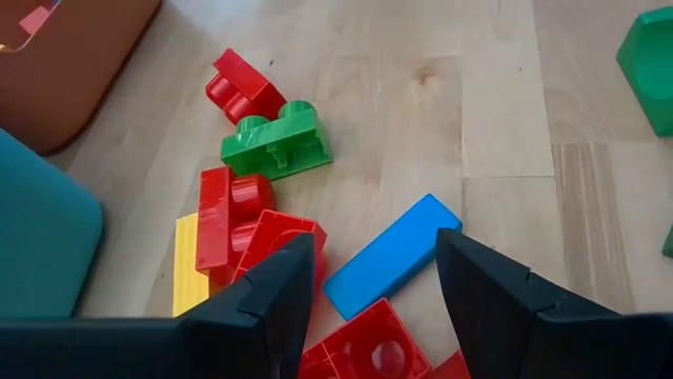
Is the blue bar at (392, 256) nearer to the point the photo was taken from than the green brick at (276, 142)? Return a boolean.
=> true
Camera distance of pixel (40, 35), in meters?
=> approx. 0.267 m
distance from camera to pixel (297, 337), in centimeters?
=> approx. 8.3 cm
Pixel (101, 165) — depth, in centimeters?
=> approx. 28.8 cm
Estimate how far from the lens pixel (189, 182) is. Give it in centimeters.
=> approx. 25.0 cm
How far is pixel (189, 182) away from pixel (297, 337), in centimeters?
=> approx. 19.9 cm
